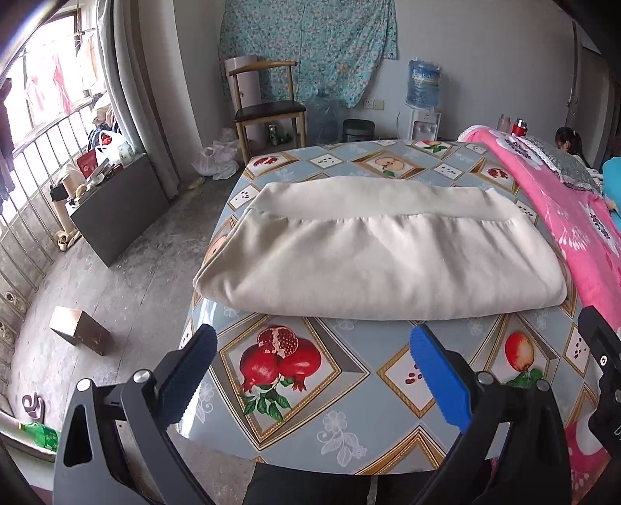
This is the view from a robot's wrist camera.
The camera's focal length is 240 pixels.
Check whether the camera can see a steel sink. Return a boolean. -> false
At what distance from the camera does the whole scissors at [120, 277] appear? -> I don't see any whole scissors in this image.
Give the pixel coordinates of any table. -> [349, 439]
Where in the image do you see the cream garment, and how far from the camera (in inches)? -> [384, 253], 10.9 inches
